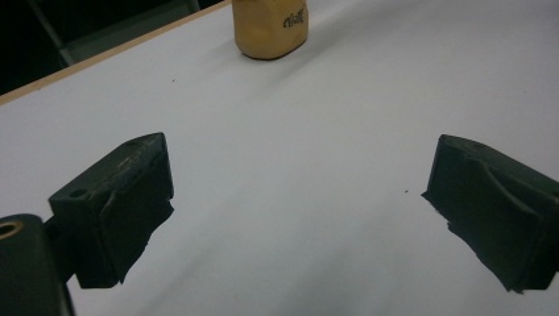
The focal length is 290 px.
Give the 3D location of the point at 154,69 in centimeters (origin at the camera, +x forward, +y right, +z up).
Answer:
(33.3, -14.5, 10.4)

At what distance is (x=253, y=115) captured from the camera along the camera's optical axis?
0.779 feet

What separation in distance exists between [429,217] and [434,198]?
69mm

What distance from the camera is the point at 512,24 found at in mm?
294

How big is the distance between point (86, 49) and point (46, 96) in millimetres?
1419

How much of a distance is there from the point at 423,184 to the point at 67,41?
175.0cm

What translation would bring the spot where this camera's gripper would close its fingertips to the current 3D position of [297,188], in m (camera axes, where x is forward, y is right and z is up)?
(0.064, 0.001, -0.017)

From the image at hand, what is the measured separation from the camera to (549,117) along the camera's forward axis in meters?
0.191

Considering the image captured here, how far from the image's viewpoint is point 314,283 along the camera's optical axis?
133mm

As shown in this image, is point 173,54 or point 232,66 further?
point 173,54

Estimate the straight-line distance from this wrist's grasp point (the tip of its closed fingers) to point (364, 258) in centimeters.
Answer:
6.2

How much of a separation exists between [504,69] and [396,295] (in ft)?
0.737

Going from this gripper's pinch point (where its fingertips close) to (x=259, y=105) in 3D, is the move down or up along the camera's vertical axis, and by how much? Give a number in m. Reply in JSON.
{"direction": "up", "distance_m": 0.047}

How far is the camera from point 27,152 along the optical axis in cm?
24.4

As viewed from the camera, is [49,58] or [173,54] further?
[49,58]

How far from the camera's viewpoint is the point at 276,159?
0.196m

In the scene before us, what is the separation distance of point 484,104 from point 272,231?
0.182 meters

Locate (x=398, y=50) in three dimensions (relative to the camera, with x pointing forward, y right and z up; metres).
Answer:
(0.284, 0.119, 0.107)

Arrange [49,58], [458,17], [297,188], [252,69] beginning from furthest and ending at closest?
1. [49,58]
2. [458,17]
3. [252,69]
4. [297,188]

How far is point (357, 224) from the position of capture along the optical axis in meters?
0.152

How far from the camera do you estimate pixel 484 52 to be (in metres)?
0.263

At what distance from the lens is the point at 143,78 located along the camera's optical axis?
1.049ft

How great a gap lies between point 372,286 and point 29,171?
0.857ft

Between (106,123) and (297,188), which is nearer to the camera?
(297,188)

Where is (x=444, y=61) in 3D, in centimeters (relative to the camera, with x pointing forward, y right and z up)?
(25.9, 15.1, 8.9)

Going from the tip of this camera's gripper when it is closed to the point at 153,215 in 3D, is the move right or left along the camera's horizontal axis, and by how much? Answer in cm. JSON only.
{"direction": "left", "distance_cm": 4.7}

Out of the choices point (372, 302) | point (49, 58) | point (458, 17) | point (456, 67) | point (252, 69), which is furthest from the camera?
point (49, 58)
